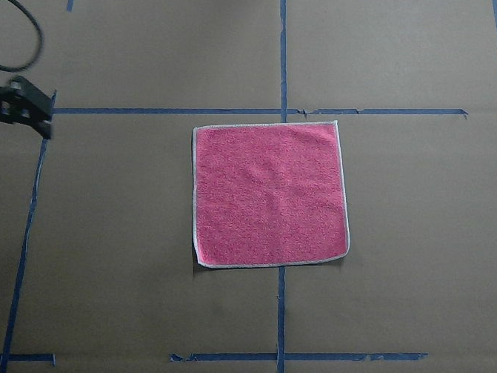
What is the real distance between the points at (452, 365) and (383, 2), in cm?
64.6
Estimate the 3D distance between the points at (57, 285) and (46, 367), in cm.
11.6
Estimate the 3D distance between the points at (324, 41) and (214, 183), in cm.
33.4
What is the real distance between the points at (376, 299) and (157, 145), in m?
0.436
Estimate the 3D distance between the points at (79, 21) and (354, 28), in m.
0.507
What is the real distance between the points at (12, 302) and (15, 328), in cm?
3.8
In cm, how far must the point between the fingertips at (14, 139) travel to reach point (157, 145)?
23.8
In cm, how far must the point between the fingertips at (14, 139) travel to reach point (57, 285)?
24.4
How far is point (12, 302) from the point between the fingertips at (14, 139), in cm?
26.6
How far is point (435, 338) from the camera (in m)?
0.766
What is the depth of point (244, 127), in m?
0.880
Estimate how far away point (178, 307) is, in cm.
77.9
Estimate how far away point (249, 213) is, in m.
0.829
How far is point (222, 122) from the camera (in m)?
0.888
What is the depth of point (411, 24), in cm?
96.8
